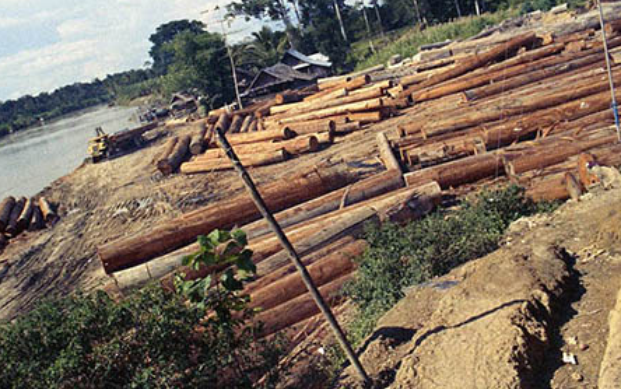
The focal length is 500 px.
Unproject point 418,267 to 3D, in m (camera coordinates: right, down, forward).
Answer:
(1.31, 0.89, 6.22)

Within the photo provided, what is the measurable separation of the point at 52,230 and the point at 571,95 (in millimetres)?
14366

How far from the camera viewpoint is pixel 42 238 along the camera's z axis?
46.7ft

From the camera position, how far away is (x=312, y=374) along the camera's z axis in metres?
5.06

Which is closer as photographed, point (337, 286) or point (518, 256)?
point (518, 256)

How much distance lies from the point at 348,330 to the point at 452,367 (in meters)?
2.07

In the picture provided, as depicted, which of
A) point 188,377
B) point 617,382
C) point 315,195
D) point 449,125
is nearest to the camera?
point 617,382

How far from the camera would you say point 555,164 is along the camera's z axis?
837 cm

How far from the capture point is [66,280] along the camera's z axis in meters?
10.7

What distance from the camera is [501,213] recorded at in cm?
722

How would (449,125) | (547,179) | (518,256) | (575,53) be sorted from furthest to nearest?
(575,53) > (449,125) > (547,179) > (518,256)

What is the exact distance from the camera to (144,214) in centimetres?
1382

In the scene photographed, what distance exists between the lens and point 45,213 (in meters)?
16.3

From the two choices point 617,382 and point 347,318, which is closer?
point 617,382

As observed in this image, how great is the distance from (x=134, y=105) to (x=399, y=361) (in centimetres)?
7765

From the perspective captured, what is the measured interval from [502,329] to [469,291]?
2.72 ft

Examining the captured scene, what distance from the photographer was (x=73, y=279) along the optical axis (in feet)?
34.9

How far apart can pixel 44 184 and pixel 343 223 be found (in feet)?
77.6

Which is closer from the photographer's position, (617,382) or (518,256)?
(617,382)

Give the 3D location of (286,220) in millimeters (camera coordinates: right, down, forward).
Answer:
(-430, 443, 8645)

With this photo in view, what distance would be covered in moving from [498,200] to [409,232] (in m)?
1.37

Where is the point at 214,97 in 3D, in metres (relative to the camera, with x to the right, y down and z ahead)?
(-6.44, -6.52, 33.17)

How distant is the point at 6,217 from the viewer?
1581 centimetres
